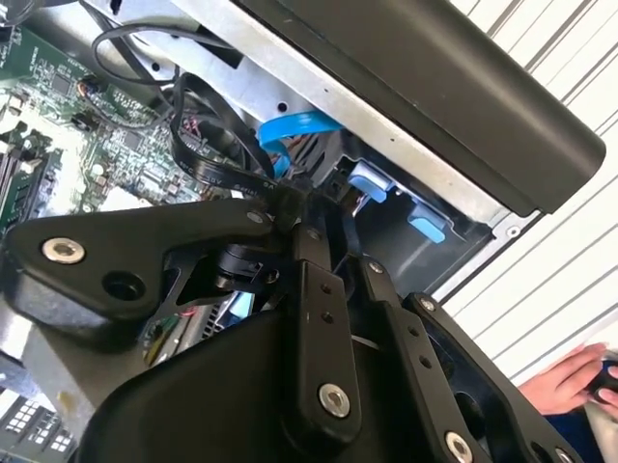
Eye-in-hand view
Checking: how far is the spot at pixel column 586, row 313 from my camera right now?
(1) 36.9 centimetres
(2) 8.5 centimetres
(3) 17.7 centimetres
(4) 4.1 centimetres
(1)
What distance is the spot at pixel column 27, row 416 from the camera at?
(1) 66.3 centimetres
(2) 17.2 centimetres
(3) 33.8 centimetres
(3)
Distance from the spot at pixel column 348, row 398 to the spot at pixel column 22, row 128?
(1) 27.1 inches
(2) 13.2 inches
(2)
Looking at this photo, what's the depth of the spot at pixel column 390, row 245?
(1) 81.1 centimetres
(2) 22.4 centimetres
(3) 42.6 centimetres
(2)
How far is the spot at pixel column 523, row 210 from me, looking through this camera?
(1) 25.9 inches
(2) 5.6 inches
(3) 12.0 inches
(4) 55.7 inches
(2)
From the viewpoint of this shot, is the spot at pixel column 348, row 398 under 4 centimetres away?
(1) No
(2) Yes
(1)
